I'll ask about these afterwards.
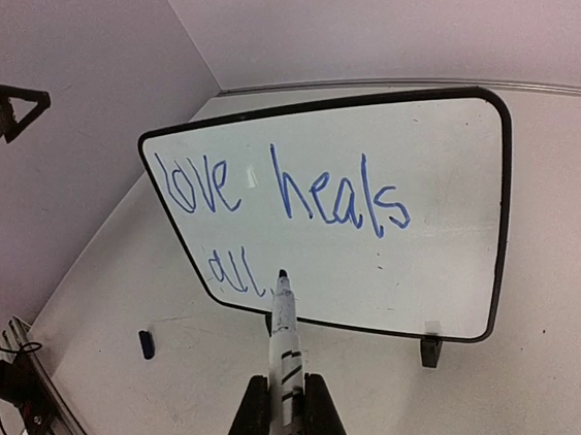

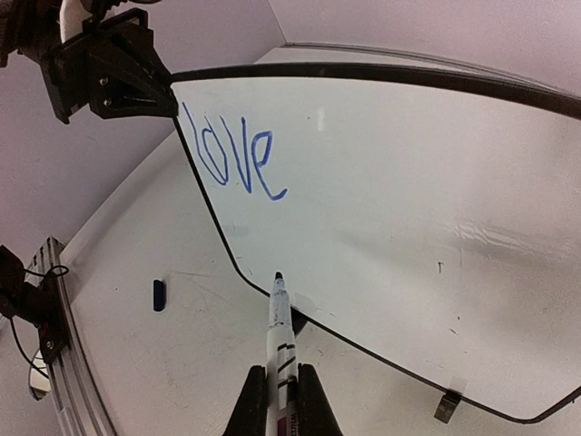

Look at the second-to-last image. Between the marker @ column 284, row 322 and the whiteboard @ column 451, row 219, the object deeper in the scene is the whiteboard.
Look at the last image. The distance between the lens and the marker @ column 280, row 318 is 0.12 meters.
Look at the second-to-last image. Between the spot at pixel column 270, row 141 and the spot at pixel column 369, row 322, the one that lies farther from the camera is the spot at pixel column 369, row 322.
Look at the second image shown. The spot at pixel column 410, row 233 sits 0.14 meters from the camera.
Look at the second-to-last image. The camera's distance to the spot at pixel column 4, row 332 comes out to 0.54 meters.
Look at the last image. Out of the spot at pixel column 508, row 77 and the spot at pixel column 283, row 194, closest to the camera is the spot at pixel column 283, row 194.
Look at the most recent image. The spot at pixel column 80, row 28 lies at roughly 0.17 meters from the camera.
